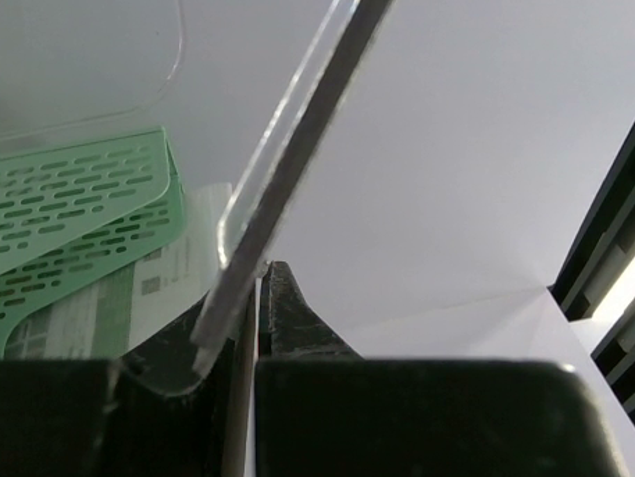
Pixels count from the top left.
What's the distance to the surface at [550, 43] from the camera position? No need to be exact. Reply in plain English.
Roughly 69 cm.
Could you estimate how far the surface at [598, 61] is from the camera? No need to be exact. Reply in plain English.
Roughly 73 cm from the viewpoint.
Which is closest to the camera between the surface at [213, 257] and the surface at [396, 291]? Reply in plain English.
It looks like the surface at [213, 257] is nearer.
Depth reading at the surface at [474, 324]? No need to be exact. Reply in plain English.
Somewhere near 114 cm.
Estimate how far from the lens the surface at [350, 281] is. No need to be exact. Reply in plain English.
I'd estimate 100 cm.
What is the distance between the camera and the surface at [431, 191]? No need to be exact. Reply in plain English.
Maybe 86 cm.
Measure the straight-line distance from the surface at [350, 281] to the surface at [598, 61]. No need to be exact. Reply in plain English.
Just about 52 cm.
